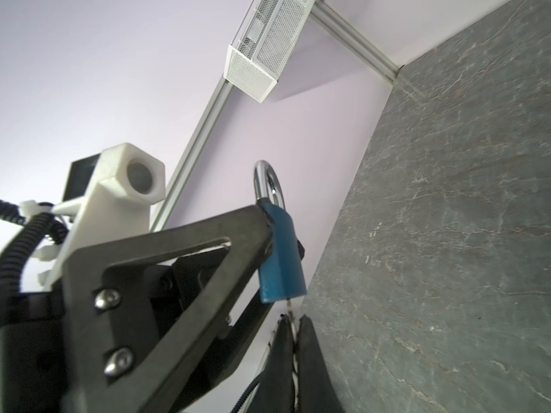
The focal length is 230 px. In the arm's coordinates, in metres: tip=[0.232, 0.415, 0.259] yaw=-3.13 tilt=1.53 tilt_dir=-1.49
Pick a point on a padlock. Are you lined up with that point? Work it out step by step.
Padlock: pixel (279, 271)
Where the gripper would land if it went straight down: (291, 331)
Gap right in the image ≈ 0.020 m (measured parallel to the ground, though from here the point appears left of the landing spot)
Gap up in the image ≈ 0.007 m
Image right, in the arm's axes = (cos(yaw), sin(yaw)) = (cos(-3.13), sin(-3.13)) = (-1.000, -0.012)
Image up, in the arm's axes = (-sin(yaw), cos(yaw)) = (0.012, -1.000)
Move = gap right × image right + gap up × image up = 0.020 × (-1.000, -0.012) + 0.007 × (0.012, -1.000) = (-0.020, -0.007) m
New position = tip + move = (0.232, 0.415) + (-0.020, -0.007) = (0.212, 0.408) m
Length of the move = √((-0.020)² + (-0.007)²) = 0.021 m
Lined up (within 0.02 m)? 0.021 ≥ 0.02, so no
